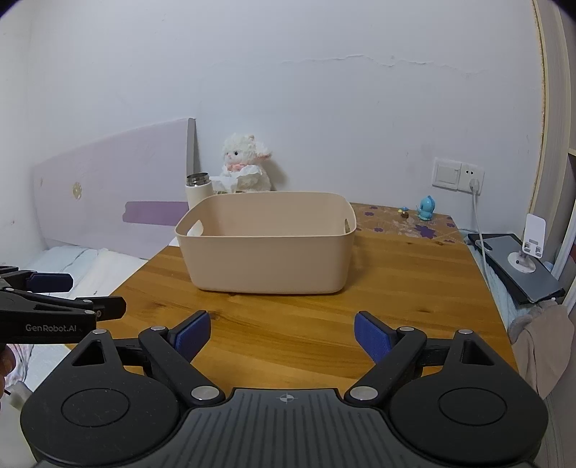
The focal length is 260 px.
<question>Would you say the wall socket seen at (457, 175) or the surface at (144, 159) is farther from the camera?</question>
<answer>My answer is the surface at (144, 159).</answer>
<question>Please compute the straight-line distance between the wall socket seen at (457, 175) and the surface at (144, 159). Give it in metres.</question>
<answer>Somewhere around 1.085 metres.</answer>
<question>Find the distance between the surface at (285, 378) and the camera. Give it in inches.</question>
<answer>Roughly 12.1 inches from the viewpoint.</answer>
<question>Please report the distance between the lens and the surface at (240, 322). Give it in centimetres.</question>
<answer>The surface at (240, 322) sits about 39.8 centimetres away.</answer>
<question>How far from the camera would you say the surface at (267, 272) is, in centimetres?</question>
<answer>Close to 41.4 centimetres.</answer>
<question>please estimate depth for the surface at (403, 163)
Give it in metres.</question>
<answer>It's about 0.715 metres away.</answer>
